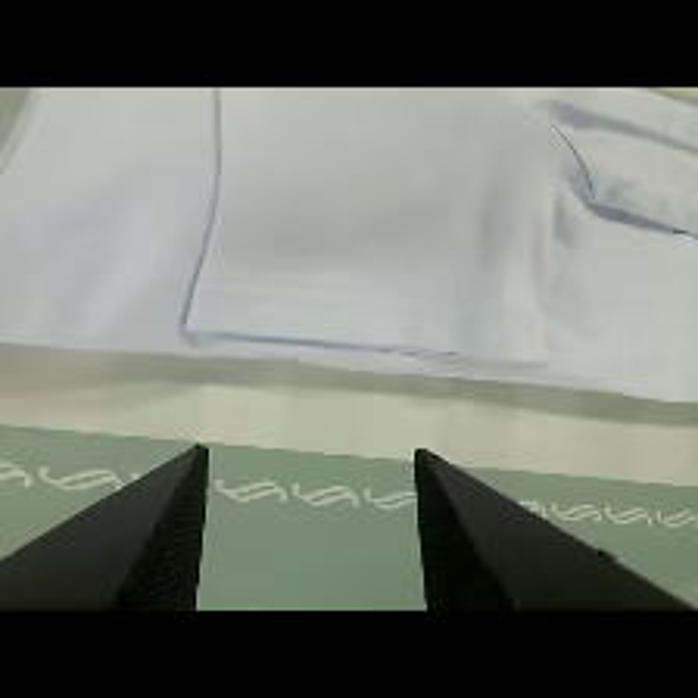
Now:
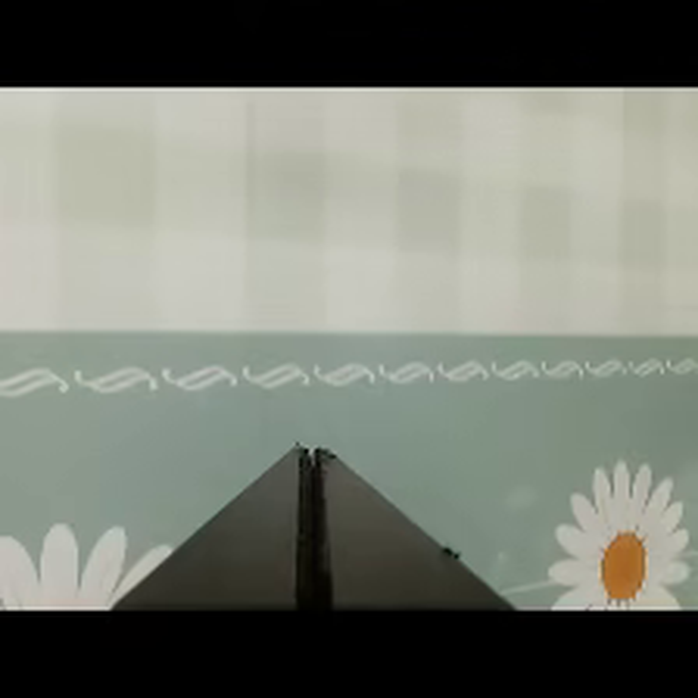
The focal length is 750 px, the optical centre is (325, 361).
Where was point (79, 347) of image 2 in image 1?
[307, 469]
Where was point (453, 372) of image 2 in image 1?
[622, 521]
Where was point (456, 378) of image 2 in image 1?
[624, 527]
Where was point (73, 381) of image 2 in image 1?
[298, 498]
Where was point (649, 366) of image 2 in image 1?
out of view
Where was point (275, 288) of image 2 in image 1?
[475, 431]
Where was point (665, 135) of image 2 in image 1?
out of view
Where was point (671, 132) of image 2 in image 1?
out of view
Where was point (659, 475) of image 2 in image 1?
out of view
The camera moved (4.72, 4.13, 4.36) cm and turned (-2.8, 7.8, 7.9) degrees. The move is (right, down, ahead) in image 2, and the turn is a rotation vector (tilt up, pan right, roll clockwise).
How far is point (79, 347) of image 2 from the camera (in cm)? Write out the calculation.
In image 1: (307, 469)
Lens distortion: small
Without the rotation = (307, 469) rotated by (2.8, -7.8, -7.9) degrees = (217, 441)
Shift in x = 217 − 79 = 138 px
Pixels from centre = 217 − 325 = -108 px
Depth = (focal length × move right − pixels from centre × move ahead) ÷ shift = (750 × 4.72 − (-108) × 4.36) ÷ 138 = (3540 − (-470.88)) ÷ 138 = 4010.88 ÷ 138 = 29.1 cm
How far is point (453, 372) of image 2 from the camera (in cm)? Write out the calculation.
In image 1: (622, 521)
Lens distortion: small
Without the rotation = (622, 521) rotated by (2.8, -7.8, -7.9) degrees = (523, 444)
Shift in y = 444 − 372 = 72 px
Pixels from centre = 444 − 361 = 83 px
Depth = (focal length × move down − pixels from centre × move ahead) ÷ shift = (750 × 4.13 − 83 × 4.36) ÷ 72 = (3097.5 − 361.88) ÷ 72 = 2735.62 ÷ 72 = 38.0 cm
